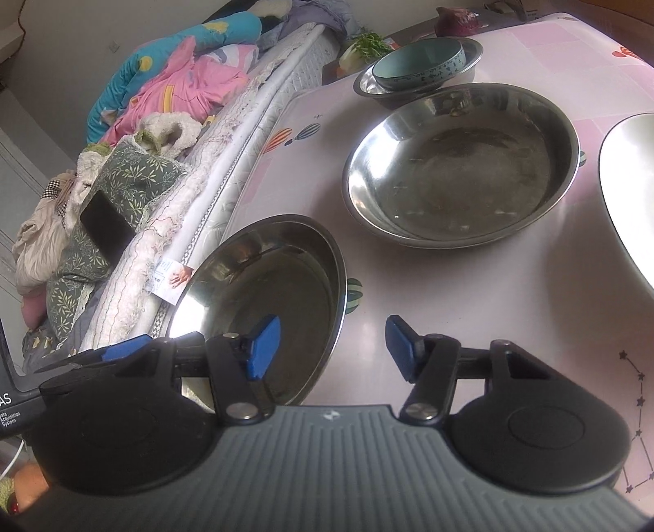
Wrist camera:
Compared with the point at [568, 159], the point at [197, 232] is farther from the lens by 33 cm.
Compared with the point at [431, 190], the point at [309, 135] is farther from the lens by 19 cm.
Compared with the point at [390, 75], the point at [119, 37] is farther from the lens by 114 cm.
